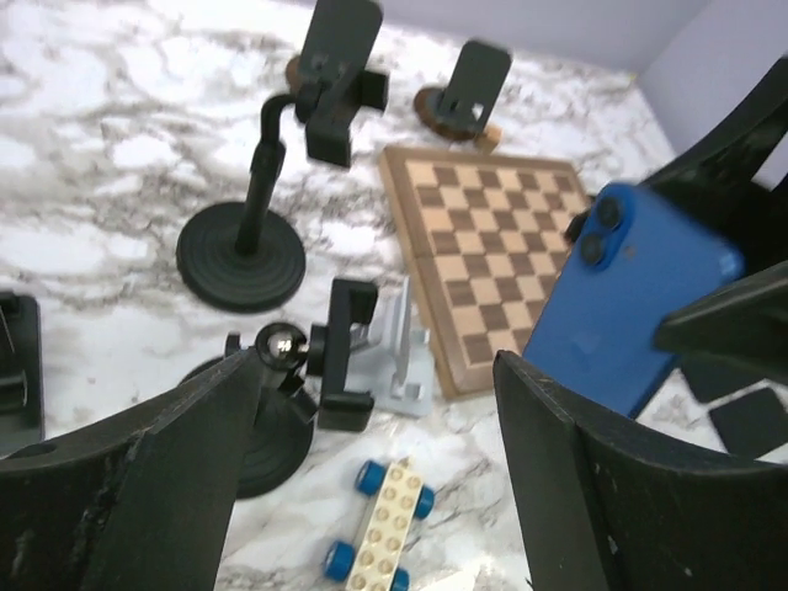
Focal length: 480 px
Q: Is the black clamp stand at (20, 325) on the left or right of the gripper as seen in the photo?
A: left
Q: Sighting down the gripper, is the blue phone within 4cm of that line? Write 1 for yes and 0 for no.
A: 0
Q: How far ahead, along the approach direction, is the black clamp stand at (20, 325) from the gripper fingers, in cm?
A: ~12.5cm
